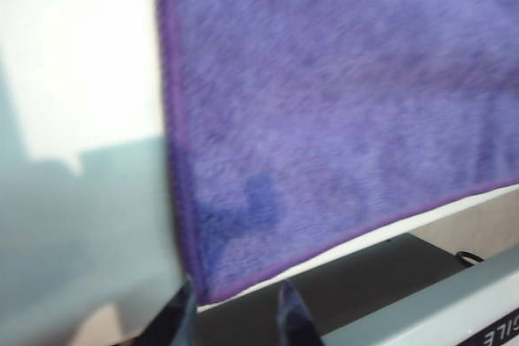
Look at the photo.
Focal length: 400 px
Would the jaws have to travel up or down in the wrist-cam image to be aimed directly at the purple fuzzy microfiber cloth near column 358, row 69?
Up.

Is the purple fuzzy microfiber cloth near column 358, row 69 leftward or rightward of the gripper?
Right.

Estimate depth: the purple fuzzy microfiber cloth near column 358, row 69. Use inches. Roughly is fine.
6 inches.

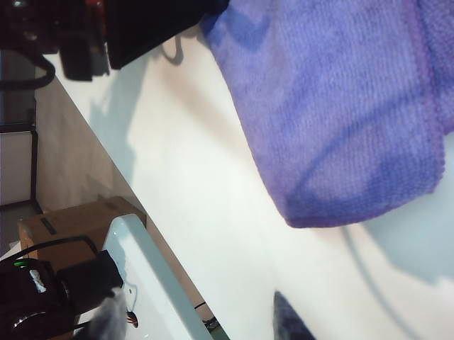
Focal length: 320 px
Would the jaws have to travel up or down in the wrist-cam image to be aimed directly at the purple fuzzy microfiber cloth near column 385, row 78?
Up.

Is the purple fuzzy microfiber cloth near column 385, row 78 leftward or rightward of the gripper?
Right.

Estimate depth: the purple fuzzy microfiber cloth near column 385, row 78. Use inches. Roughly is fine.
6 inches.

